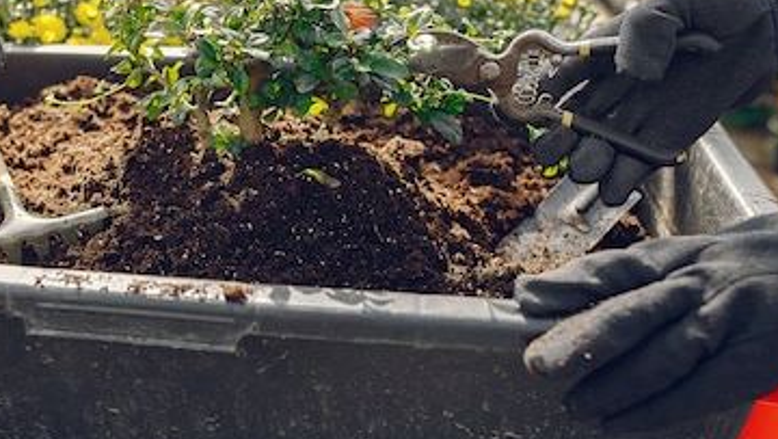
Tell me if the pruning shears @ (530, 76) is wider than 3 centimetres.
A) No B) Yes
B
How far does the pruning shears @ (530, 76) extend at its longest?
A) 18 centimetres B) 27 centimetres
A
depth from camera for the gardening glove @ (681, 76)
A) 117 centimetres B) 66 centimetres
B
